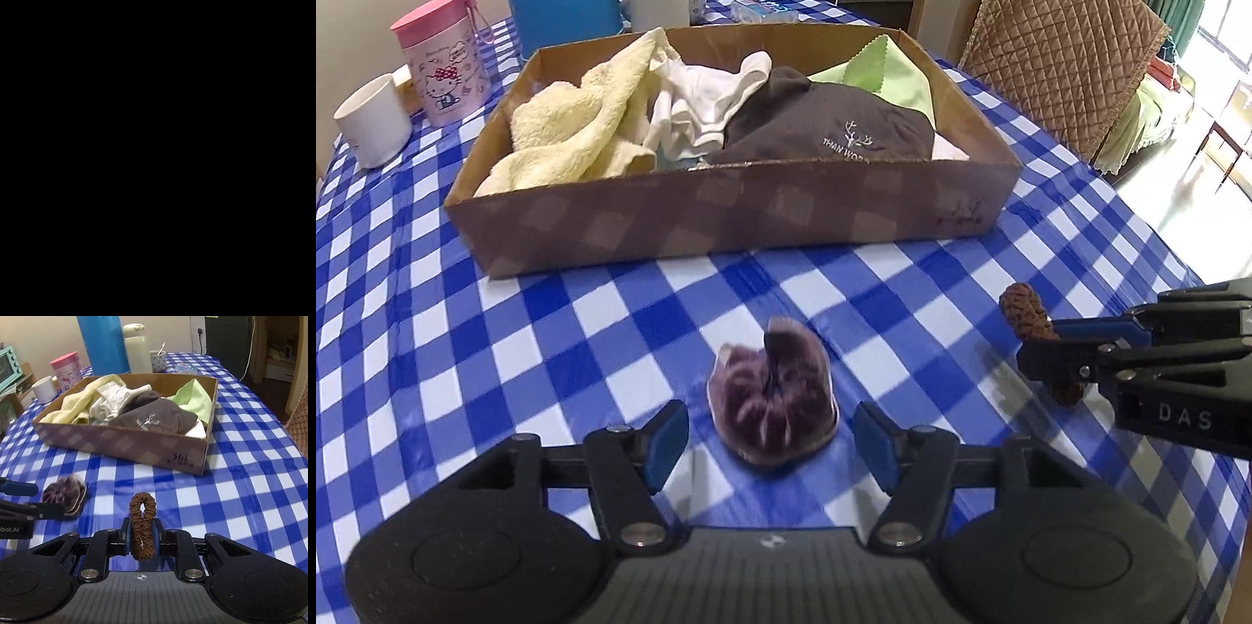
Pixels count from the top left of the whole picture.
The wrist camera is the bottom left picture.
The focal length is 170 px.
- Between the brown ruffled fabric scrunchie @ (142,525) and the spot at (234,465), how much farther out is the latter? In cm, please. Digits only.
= 11.8
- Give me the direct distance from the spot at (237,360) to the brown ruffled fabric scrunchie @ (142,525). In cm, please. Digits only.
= 106.4
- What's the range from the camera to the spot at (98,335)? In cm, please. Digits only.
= 37.7
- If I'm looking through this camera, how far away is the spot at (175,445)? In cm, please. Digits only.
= 21.4
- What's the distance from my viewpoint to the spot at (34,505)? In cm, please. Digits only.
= 14.1
